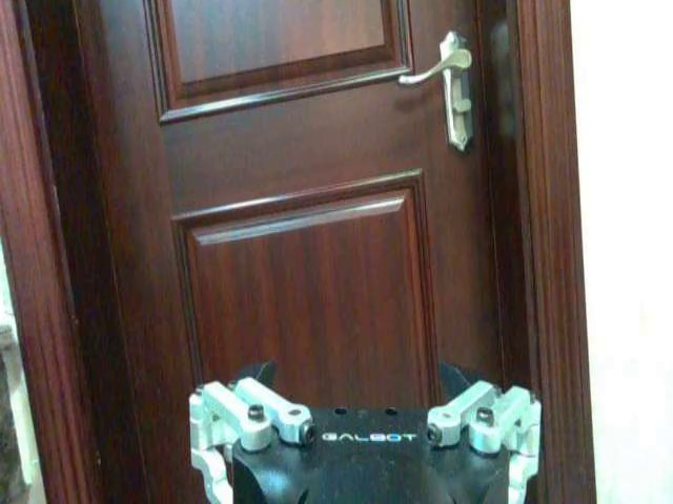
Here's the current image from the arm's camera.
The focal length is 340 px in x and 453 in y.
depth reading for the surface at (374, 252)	61 cm
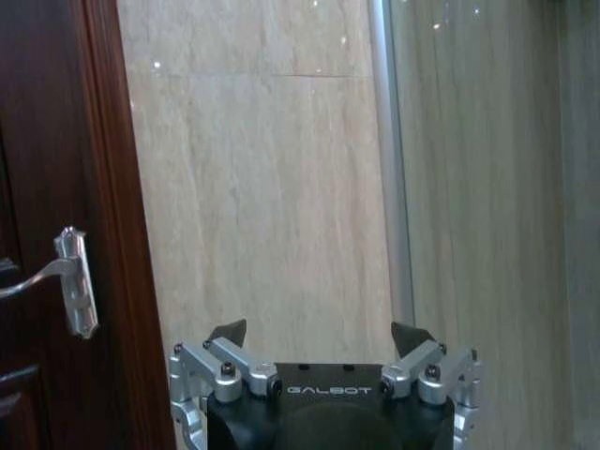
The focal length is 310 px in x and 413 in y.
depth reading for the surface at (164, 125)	51 cm
